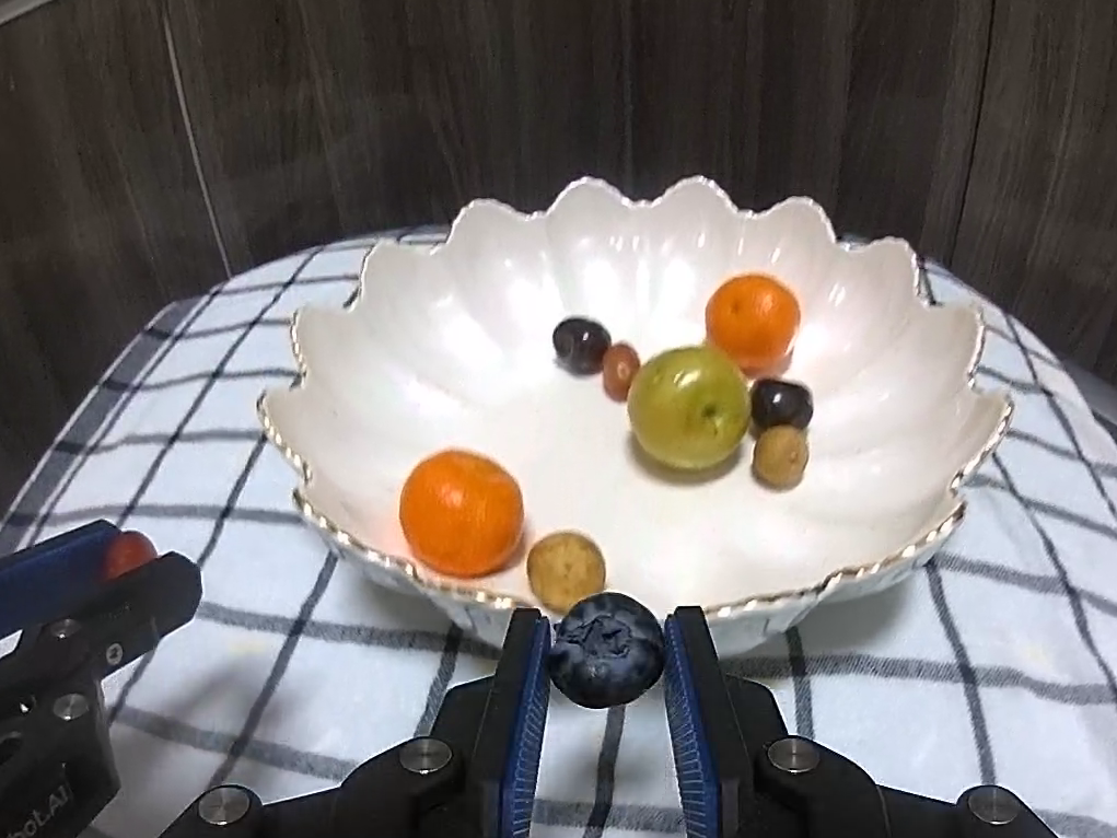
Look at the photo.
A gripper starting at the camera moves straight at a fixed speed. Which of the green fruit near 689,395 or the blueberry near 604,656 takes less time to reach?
The blueberry

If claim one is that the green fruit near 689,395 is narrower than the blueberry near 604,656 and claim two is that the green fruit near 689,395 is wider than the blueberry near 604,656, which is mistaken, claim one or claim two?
Claim one

